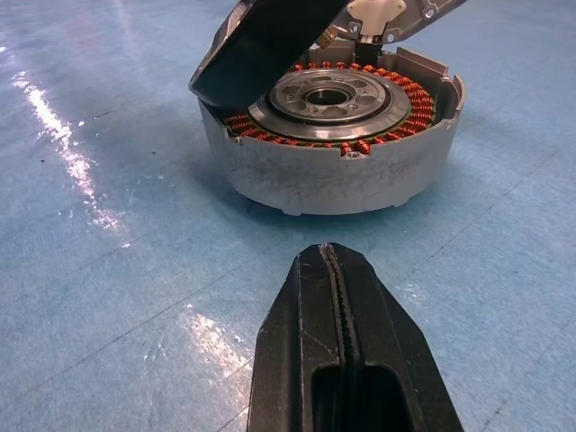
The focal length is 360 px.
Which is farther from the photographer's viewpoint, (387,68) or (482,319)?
(387,68)

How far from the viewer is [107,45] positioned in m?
0.26

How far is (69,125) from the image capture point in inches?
6.99

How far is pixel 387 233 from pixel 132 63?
0.678ft

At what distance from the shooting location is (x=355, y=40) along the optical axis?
150mm

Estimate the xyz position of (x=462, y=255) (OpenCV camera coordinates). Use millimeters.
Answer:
(55, 12, 108)

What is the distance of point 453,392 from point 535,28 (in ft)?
0.89

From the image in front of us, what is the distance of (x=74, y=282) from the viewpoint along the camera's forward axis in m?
0.11

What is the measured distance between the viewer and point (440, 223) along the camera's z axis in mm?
117

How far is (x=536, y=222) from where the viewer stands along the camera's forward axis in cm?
11.5

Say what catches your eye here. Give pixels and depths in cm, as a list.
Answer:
- motor housing [333,166]: 9.6 cm

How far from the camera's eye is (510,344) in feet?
0.29

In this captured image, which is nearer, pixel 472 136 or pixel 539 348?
pixel 539 348

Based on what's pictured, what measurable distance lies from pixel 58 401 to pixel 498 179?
152mm

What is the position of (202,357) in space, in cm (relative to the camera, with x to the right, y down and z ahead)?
(-2.0, 3.6, 8.9)

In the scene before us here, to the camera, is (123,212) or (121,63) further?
(121,63)

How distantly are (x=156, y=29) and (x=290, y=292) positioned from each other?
28.5cm

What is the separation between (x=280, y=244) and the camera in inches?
4.50
